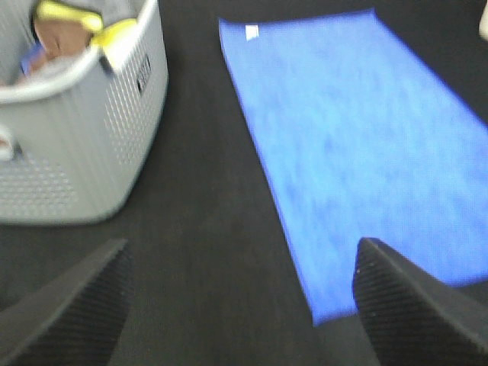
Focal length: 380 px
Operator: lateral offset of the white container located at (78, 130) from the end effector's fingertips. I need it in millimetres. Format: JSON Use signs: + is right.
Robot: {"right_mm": -148}
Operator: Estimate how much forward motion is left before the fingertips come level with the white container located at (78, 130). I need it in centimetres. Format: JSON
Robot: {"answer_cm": 24.0}
